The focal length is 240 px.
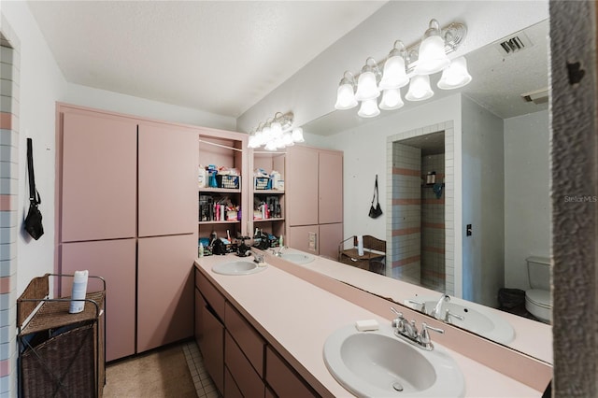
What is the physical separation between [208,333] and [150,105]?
2271 millimetres

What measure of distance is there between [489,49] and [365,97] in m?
0.53

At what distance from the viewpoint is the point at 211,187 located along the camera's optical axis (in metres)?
2.37

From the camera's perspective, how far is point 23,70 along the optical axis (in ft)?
4.11

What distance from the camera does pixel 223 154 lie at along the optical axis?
2686mm

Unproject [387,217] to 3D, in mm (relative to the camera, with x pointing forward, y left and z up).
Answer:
(1314, -486, -100)

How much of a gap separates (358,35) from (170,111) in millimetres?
2093

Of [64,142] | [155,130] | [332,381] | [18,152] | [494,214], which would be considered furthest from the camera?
[155,130]

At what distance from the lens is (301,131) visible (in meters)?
1.96

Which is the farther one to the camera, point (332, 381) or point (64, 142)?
point (64, 142)

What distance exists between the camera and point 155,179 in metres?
2.08

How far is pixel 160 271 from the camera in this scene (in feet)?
6.89

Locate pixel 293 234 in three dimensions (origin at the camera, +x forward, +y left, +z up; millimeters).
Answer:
(2086, 45, -314)

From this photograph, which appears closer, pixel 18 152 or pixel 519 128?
pixel 519 128

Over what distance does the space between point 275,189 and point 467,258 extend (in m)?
1.65

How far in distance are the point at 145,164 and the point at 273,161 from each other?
3.62 ft

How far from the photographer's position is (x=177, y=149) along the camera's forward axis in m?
2.16

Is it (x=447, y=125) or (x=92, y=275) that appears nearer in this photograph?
(x=447, y=125)

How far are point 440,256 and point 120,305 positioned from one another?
2.36 m

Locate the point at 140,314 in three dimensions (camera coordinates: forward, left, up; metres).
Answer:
(2.03, 1.35, -0.98)

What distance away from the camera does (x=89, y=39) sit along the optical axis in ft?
5.18

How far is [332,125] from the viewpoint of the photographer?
1.70 m

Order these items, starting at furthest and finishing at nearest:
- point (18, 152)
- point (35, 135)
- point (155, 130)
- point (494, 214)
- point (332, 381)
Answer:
point (155, 130) > point (35, 135) > point (18, 152) > point (494, 214) > point (332, 381)
